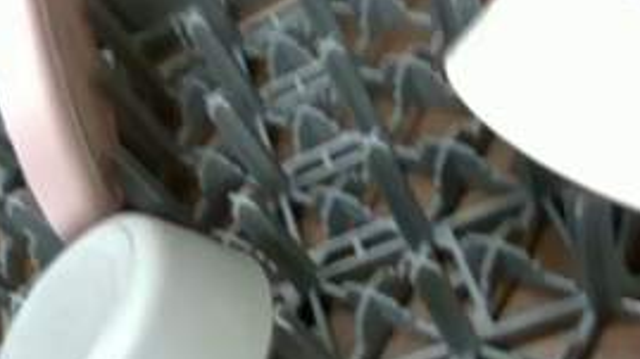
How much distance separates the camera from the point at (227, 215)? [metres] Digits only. 0.413
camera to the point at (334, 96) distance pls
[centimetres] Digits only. 42.3
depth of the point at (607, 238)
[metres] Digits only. 0.272
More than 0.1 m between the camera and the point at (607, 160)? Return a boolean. True
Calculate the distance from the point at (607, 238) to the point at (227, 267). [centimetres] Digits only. 12.3
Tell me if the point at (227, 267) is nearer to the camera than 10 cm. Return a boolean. False
